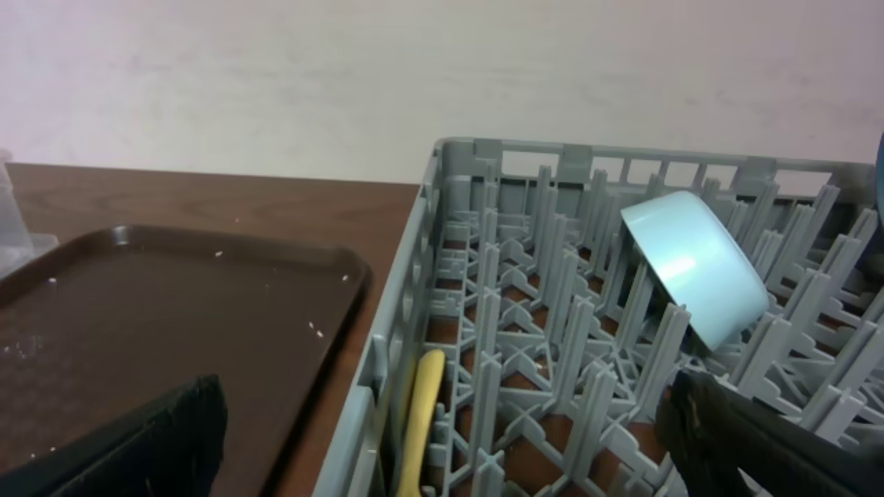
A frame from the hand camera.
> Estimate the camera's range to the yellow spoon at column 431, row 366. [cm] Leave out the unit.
29.2
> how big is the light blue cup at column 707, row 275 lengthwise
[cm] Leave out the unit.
10.1
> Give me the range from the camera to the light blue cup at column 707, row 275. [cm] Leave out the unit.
27.6
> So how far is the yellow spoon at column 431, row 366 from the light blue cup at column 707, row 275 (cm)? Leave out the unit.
18.3
